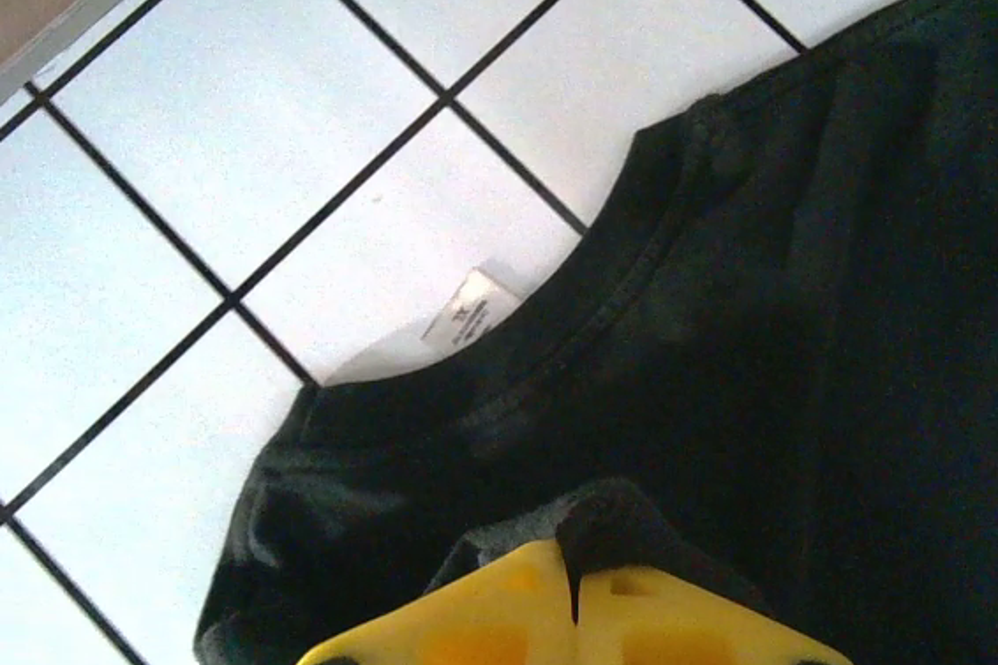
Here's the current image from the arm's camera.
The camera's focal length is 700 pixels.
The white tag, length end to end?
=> 0.03 m
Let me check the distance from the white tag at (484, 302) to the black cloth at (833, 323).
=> 0.11 m
